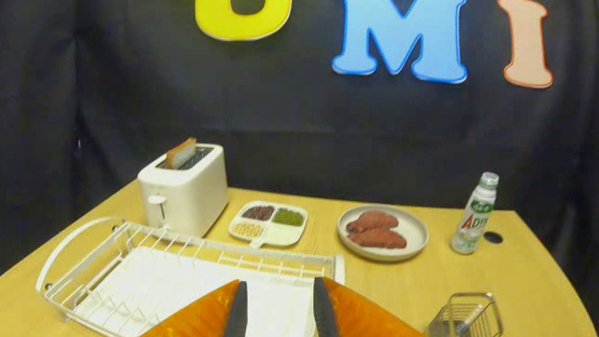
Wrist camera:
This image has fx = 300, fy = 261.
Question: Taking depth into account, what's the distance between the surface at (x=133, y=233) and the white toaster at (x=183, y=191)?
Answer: Approx. 18.2 cm

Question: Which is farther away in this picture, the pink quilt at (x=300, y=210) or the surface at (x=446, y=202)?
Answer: Pink quilt not found

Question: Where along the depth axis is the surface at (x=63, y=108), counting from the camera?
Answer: Approx. 72.0 cm

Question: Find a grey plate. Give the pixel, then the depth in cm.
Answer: (x=385, y=233), 61.8 cm

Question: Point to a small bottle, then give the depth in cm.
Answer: (x=475, y=215), 51.9 cm

